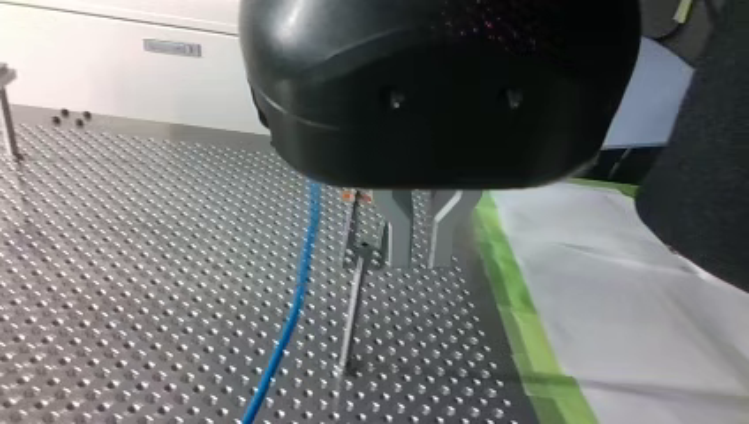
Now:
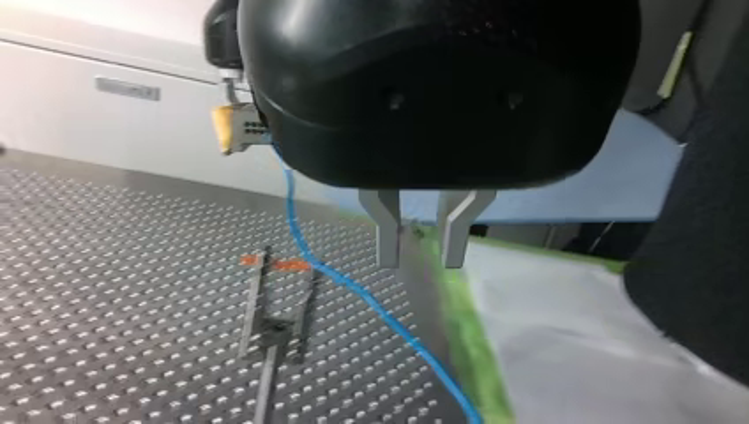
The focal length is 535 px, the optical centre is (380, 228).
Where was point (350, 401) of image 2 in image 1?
[408, 305]
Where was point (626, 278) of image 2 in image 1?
[637, 200]
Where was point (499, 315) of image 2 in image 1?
[523, 236]
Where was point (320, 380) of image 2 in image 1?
[383, 290]
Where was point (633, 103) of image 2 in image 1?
[651, 31]
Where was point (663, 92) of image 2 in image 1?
[679, 17]
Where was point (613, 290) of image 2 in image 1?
[626, 211]
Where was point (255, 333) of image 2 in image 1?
[349, 249]
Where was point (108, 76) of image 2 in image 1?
[154, 37]
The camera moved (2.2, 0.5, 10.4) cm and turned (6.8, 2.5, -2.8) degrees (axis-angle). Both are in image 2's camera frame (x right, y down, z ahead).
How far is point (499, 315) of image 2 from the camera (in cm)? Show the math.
Same point in image 1: (523, 236)
Lens distortion: small
With the camera's turn undone = (523, 236) rotated by (-6.8, -2.5, 2.8) degrees = (497, 306)
Shift in y = 306 - 315 = -9 px, too small to triangulate
Depth by eye ≈ 58.3 cm
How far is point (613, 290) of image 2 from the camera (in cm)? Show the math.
Same point in image 1: (626, 211)
Lens distortion: small
With the camera's turn undone = (626, 211) rotated by (-6.8, -2.5, 2.8) degrees = (598, 286)
Shift in x = 598 - 613 = -15 px
Pixels from centre = 598 - 380 = 218 px
Depth = (focal length × move right - pixels from centre × move ahead) / shift = (535 × 2.2 - 218 × 10.4) / (-15) = (1177 - 2267.2) / (-15) = -1090.2 / (-15) = 72.7 cm
